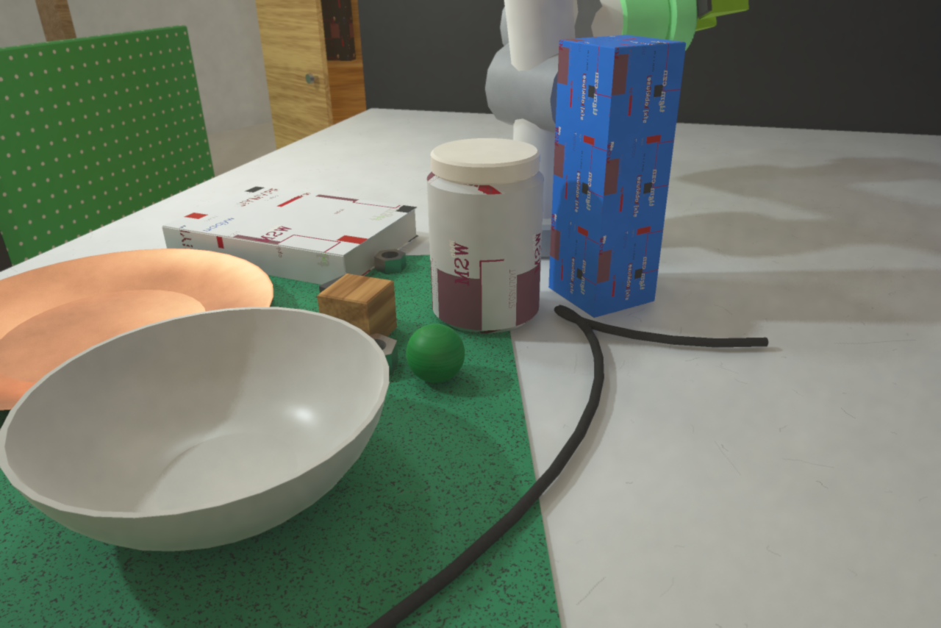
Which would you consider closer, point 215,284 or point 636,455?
point 636,455

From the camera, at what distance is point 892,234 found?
2.337 feet

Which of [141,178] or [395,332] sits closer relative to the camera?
[395,332]

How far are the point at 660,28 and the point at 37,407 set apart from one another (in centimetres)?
68.3

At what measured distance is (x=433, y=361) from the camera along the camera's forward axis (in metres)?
0.44

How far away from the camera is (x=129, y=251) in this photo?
2.079ft

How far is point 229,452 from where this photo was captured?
1.303 feet

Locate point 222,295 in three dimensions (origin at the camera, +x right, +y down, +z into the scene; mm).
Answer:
(-208, -16, 574)

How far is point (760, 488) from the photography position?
0.37 m

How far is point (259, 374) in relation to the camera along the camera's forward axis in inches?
17.11

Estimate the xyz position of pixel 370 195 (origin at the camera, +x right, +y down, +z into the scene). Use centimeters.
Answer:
(-12.5, -14.7, 85.3)

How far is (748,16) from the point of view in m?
1.10

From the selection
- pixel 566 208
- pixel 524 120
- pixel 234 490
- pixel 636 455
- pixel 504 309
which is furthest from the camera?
pixel 524 120

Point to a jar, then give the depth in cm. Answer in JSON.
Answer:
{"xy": [485, 233], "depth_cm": 48.5}

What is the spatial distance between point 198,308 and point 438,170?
237 millimetres

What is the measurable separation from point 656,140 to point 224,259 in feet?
1.26

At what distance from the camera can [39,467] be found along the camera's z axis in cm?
33.3
